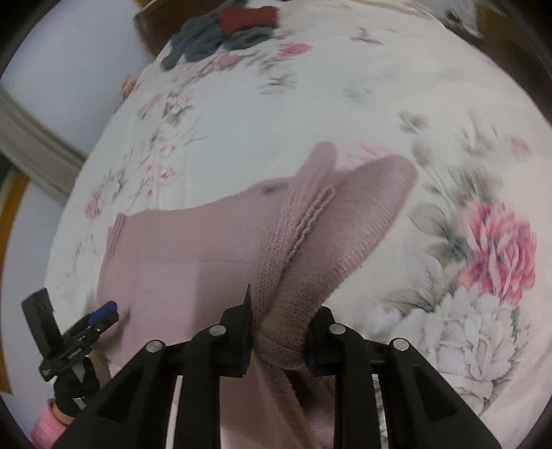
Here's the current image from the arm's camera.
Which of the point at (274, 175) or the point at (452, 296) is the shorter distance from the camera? The point at (452, 296).
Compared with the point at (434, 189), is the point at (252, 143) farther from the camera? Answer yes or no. Yes.
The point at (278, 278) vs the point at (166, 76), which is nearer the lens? The point at (278, 278).
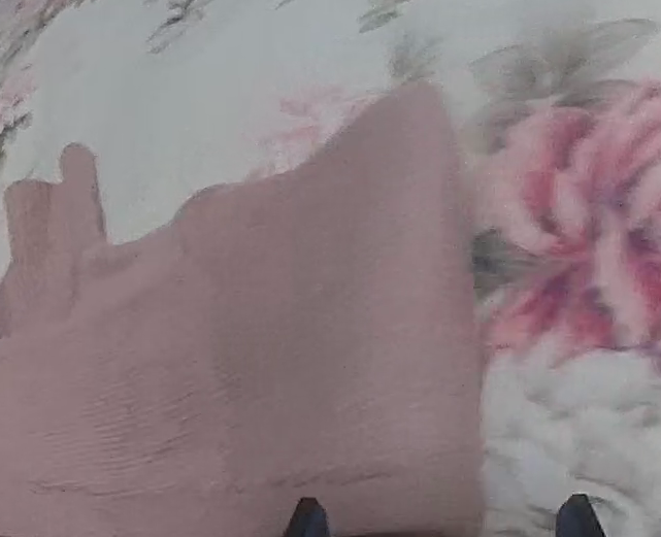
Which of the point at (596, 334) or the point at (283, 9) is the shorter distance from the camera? The point at (596, 334).
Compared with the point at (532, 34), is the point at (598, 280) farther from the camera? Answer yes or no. No.
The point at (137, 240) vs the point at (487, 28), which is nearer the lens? The point at (487, 28).
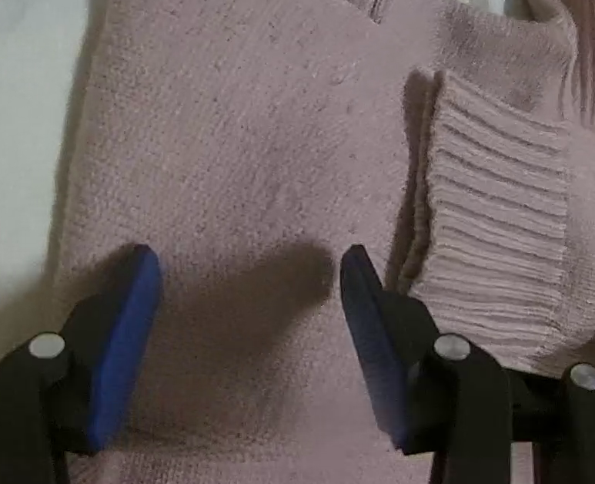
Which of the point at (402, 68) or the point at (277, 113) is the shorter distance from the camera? The point at (277, 113).
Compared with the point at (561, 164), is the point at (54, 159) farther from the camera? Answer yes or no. No.
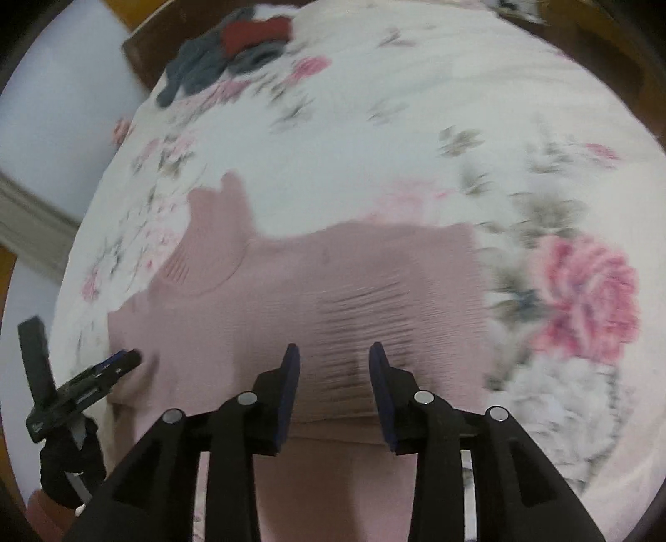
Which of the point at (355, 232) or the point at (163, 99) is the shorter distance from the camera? The point at (355, 232).
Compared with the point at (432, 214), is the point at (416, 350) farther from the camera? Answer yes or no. No.
